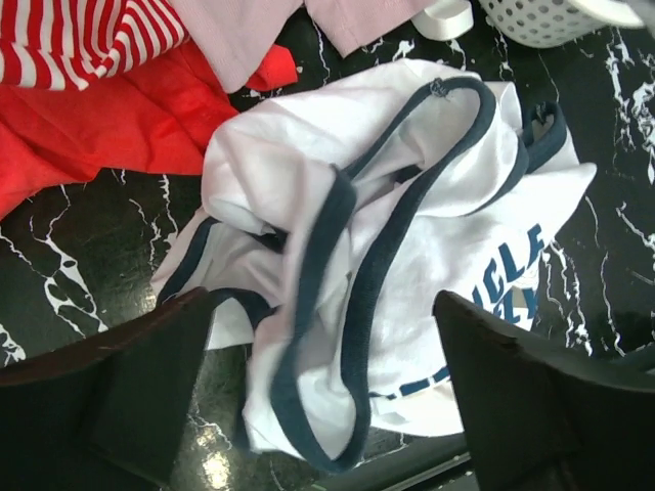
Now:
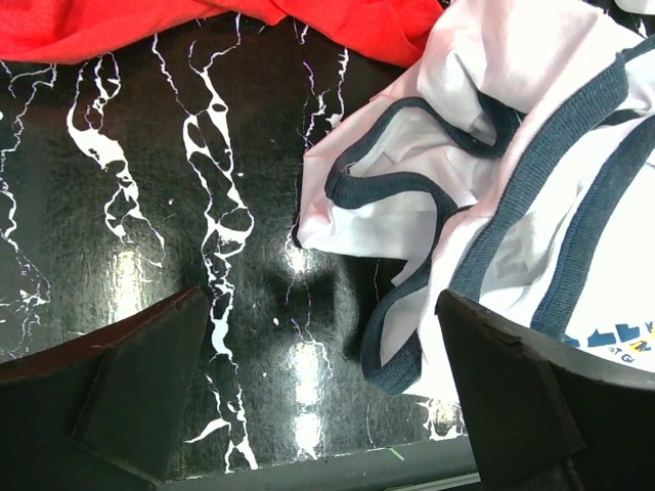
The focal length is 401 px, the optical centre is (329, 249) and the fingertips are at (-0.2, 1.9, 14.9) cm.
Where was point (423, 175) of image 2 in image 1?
[231, 288]
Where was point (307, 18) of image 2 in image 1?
[117, 166]
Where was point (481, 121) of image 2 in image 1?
[269, 228]
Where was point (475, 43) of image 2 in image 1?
[231, 179]
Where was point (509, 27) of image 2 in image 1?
[245, 167]
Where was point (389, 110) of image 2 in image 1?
[198, 233]
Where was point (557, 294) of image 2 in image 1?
[348, 370]
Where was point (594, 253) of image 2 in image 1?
[369, 330]
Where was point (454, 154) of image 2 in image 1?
[260, 257]
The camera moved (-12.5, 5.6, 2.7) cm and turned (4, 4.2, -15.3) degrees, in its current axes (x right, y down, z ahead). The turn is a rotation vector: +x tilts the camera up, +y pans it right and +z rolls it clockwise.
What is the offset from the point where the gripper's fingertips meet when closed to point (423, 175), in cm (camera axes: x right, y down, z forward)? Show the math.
Match in image 1: (231, 288)
Lens distortion: small
Without the rotation = (231, 288) rotated by (-4, -4.2, 15.3) degrees = (188, 285)
Disparity in x = 188 − 423 = -235 px
Pixels from centre = 188 − 329 = -141 px
Depth = (focal length × move right − pixels from centre × move ahead) / disparity = (401 × (-12.5) − (-141) × 2.7) / (-235) = (-5012.5 − (-380.7)) / (-235) = -4631.8 / (-235) = 19.7 cm
Right of the camera = (x − centre x) × depth / focal length = (423 − 329) × 19.7 / 401 = 4.6 cm
Down from the camera = (y − centre y) × depth / focal length = (175 − 249) × 19.7 / 401 = -3.6 cm
Offset = (right, down, depth) − fingertips = (4.6, -3.6, 19.7) − (-0.2, 1.9, 14.9) = (4.8, -5.5, 4.8) cm
Would closing now pinch that exact spot? no
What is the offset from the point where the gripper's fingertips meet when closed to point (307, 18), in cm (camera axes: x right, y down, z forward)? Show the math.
Match in image 1: (117, 166)
Lens distortion: small
Without the rotation = (117, 166) rotated by (-4, -4.2, 15.3) degrees = (109, 134)
Disparity in x = 109 − 307 = -198 px
Pixels from centre = 109 − 329 = -220 px
Depth = (focal length × move right − pixels from centre × move ahead) / disparity = (401 × (-12.5) − (-220) × 2.7) / (-198) = (-5012.5 − (-594)) / (-198) = -4418.5 / (-198) = 22.3 cm
Right of the camera ≈ -1.2 cm
Down from the camera ≈ -13.0 cm
Offset = (right, down, depth) − fingertips = (-1.2, -13.0, 22.3) − (-0.2, 1.9, 14.9) = (-1.0, -14.9, 7.4) cm
Would closing now pinch that exact spot? no
